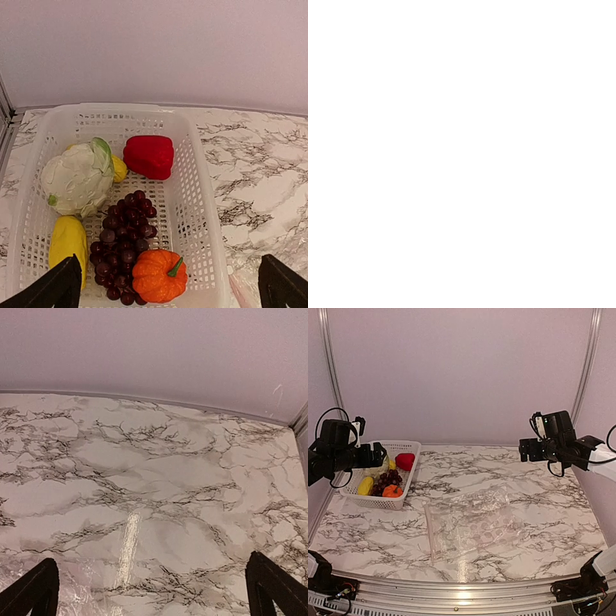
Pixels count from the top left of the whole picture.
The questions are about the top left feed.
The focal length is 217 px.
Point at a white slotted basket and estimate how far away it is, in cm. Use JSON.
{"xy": [204, 212], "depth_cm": 28.3}
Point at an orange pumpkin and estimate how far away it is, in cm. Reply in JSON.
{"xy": [158, 276], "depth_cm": 24.6}
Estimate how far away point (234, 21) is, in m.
0.399
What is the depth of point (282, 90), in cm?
58.1
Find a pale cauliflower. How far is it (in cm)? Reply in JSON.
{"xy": [77, 177], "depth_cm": 27.6}
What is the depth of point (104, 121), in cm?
37.4
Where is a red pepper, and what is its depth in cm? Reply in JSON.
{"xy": [149, 156], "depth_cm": 36.3}
